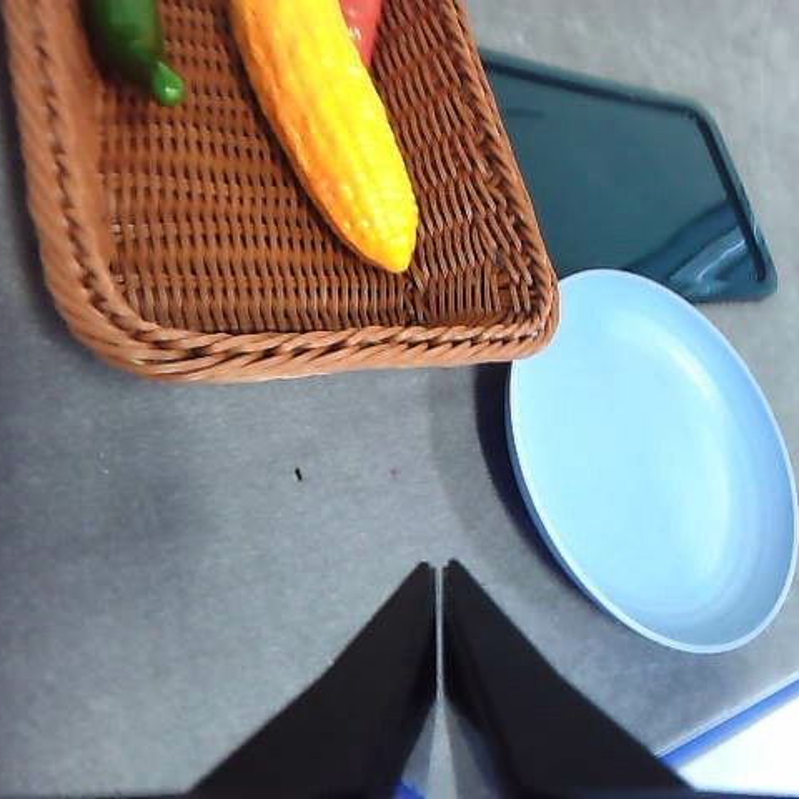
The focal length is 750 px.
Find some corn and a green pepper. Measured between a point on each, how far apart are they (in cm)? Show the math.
Corn: at (325, 125), depth ≈ 30.5 cm
Green pepper: at (133, 40), depth ≈ 28.5 cm
Gap in the image plane ≈ 7.3 cm
Depth gap = 30.5 − 28.5 = 2.0 cm
Total distance = √(gap in the image plane² + depth gap²) = √(7.3² + 2.0²) = 7.6 cm
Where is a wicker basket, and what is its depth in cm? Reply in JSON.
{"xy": [147, 342], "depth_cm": 21.7}
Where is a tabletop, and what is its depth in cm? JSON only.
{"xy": [147, 533], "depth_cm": 26.3}
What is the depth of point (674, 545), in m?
0.401
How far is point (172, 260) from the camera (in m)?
0.292
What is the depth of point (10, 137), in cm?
28.6
